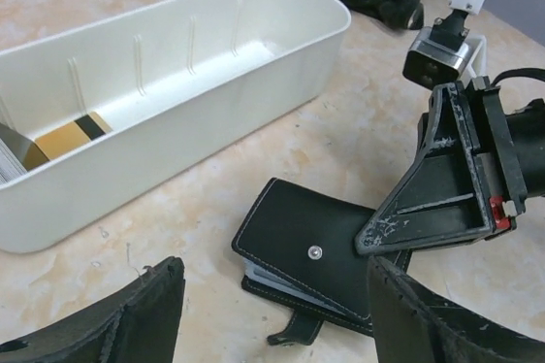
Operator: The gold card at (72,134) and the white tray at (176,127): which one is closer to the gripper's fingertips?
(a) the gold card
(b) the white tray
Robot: b
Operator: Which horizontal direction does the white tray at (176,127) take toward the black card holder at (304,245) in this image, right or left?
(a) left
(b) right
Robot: b
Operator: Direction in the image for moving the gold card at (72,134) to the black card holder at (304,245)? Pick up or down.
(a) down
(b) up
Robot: a
